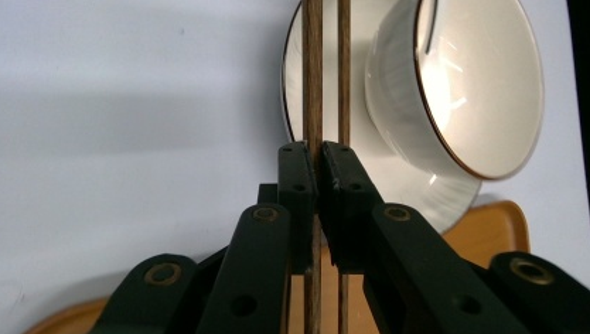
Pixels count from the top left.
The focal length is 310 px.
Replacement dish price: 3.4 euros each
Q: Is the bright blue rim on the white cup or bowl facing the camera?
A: The rim isn't bright blue; it has a thin brown edge.
Q: So how far away from us is pixel [263, 77] in this picture (cm)? Use a full sentence.
A: Pixel [263, 77] sits 18 centimeters from the camera.
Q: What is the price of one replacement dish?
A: One replacement dish costs 3.4 euros.
Q: Is pixel [532, 212] nearer the camera than the saucer at [292, 89], or is it the reverse? Use a full sentence.
A: Of pixel [532, 212] and the saucer at [292, 89], the camera is closer to the saucer at [292, 89].
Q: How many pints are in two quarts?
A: Four pints
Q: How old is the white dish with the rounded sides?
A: I can't tell its age from the photo.
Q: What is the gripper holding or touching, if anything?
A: It appears to be gripping a thin brown wooden stick, which looks like a chopstick.
